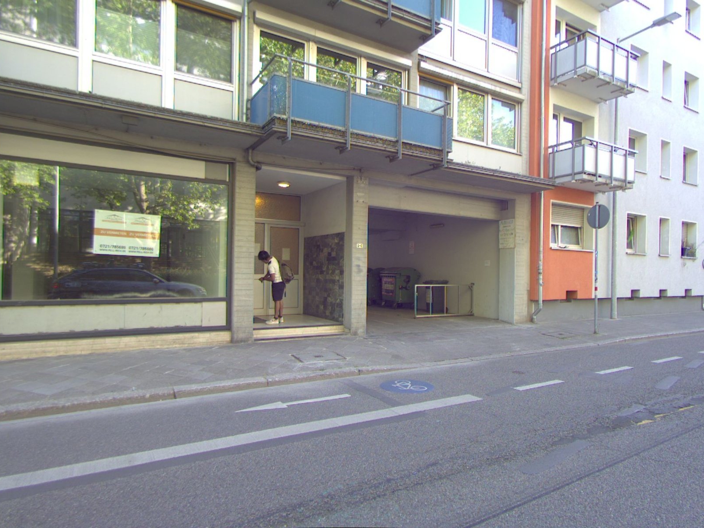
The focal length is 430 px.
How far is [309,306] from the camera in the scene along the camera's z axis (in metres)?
11.2

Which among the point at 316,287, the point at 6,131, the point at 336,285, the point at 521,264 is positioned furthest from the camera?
the point at 521,264

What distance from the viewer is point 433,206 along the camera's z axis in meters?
11.3

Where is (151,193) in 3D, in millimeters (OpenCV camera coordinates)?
(-4515, -1515, 9723)

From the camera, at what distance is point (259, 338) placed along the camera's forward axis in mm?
8443

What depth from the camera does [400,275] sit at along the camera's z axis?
601 inches

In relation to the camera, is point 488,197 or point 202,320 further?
point 488,197

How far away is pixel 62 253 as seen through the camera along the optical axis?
18435mm

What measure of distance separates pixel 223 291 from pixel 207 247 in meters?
1.65

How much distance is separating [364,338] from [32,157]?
6362 millimetres

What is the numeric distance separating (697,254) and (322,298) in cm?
1619

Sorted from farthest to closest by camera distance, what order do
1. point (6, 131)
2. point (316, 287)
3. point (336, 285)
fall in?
1. point (316, 287)
2. point (336, 285)
3. point (6, 131)

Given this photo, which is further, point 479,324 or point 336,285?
point 479,324

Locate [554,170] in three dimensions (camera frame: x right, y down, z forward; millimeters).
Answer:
(5710, -2540, 12246)

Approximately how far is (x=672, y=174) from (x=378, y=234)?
11.3 metres

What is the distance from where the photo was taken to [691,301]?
17619 millimetres

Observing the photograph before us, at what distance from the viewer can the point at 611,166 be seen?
40.4ft

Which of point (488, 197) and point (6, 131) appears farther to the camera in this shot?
point (488, 197)

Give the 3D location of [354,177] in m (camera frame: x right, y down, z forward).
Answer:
(0.06, -1.81, 9.46)

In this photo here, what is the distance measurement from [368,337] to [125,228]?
16.2 feet

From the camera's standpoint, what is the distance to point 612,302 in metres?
14.5

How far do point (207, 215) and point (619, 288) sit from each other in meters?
13.3

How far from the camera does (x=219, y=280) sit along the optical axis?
8.70 m
